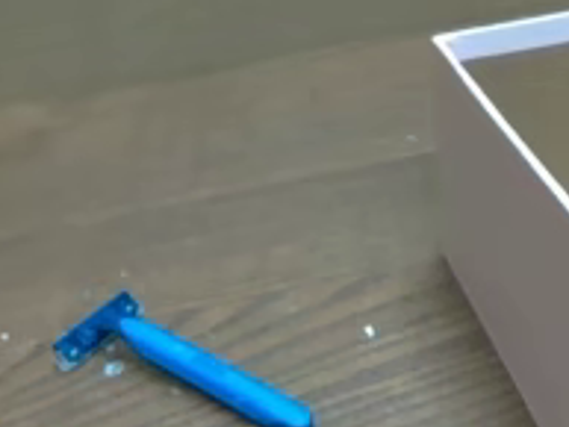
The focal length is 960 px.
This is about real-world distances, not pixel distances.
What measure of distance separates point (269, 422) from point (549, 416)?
0.10 meters

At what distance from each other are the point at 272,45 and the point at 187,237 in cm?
20.9

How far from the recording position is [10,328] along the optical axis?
0.41 m

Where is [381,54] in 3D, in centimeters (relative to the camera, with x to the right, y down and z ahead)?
(6.2, -10.2, 60.4)

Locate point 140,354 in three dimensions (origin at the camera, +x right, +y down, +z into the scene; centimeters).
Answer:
(-5.5, 5.3, 37.1)

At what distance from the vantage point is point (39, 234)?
0.48 m

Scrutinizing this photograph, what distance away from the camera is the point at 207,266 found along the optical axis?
0.44 meters

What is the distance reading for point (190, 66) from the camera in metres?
0.62

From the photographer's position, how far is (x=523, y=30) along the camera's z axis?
0.36m

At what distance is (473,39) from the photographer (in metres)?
0.36

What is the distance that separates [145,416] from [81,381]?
37 millimetres

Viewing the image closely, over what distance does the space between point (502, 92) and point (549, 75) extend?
2.0 centimetres

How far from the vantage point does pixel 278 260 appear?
0.43 m

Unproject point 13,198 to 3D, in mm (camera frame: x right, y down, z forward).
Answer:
(-142, -8, 509)

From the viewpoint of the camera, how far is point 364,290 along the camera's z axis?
40.6 cm

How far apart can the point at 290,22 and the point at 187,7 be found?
0.222 feet

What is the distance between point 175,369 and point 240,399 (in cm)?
3.1

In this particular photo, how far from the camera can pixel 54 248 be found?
18.28 inches
